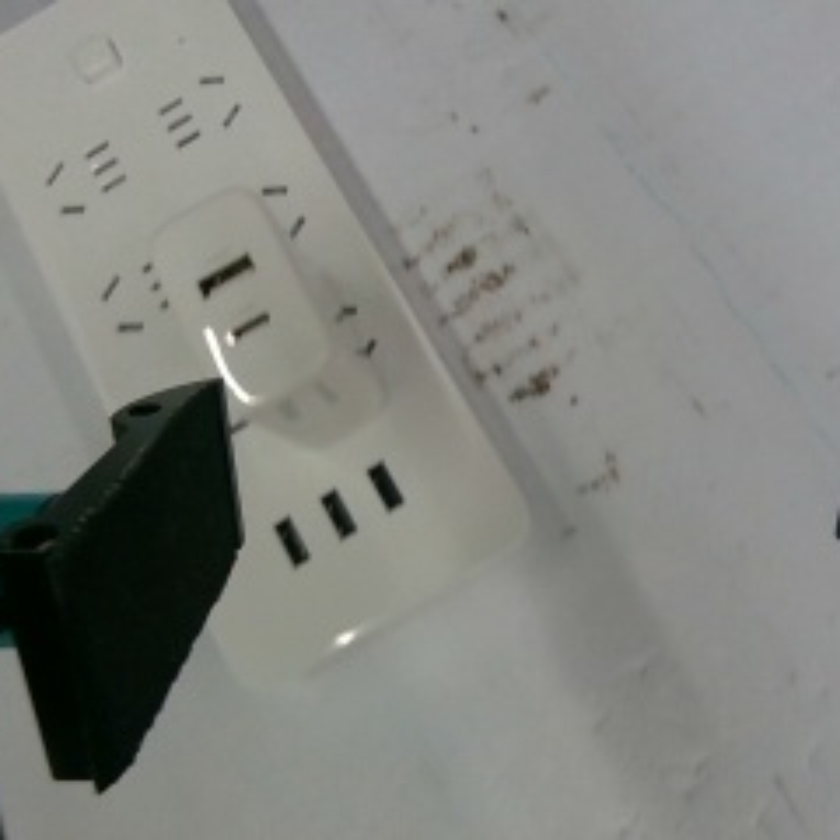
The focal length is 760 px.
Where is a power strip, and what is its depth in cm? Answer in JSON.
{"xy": [204, 253], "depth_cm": 16.1}
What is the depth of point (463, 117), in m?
0.24
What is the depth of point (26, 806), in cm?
21.6
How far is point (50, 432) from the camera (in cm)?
23.7
